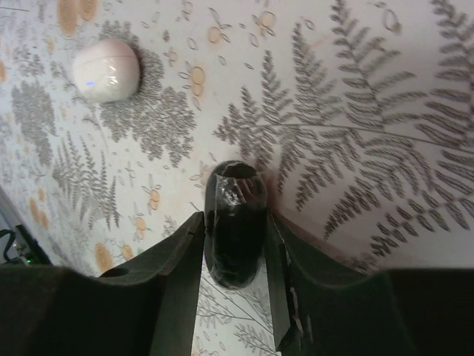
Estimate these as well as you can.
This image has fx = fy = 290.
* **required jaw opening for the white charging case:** 3.8 centimeters
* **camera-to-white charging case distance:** 18.6 centimeters
